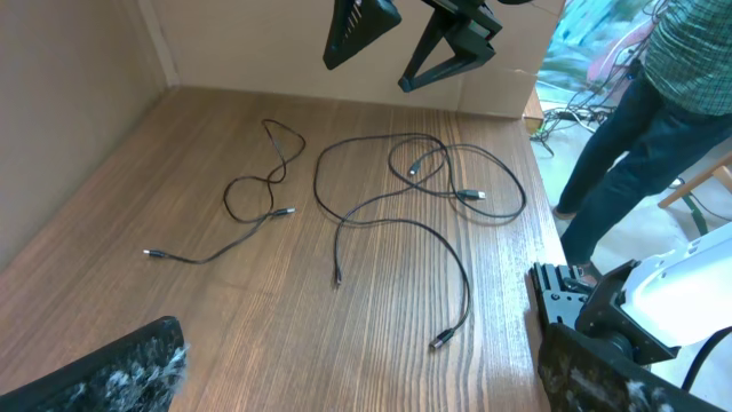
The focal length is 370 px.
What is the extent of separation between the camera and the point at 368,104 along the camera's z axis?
2.672 ft

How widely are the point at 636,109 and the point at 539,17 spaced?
759 millimetres

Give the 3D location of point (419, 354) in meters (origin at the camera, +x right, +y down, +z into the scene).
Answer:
(0.064, 0.180, 0.453)

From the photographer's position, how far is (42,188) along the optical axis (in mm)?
568

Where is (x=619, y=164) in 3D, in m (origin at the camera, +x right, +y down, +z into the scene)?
(0.834, -0.140, 1.213)

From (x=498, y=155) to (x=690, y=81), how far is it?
65.3cm

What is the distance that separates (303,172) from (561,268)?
438mm

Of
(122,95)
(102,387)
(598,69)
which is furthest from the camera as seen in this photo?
(598,69)

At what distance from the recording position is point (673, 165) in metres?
1.08

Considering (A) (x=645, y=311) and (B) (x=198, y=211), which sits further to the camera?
(B) (x=198, y=211)

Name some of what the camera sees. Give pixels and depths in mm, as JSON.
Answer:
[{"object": "plugs", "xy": [440, 339], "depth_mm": 456}, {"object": "plain wall", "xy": [69, 115], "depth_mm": 601}, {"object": "person", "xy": [652, 104], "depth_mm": 1119}]

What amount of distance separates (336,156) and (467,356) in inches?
16.17

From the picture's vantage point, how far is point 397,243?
1.853ft

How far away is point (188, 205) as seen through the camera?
23.55 inches

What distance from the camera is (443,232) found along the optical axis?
582 millimetres

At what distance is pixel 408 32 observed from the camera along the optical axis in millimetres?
702

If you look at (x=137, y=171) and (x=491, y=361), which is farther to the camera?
(x=137, y=171)

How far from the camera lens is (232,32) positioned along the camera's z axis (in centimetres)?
74.5
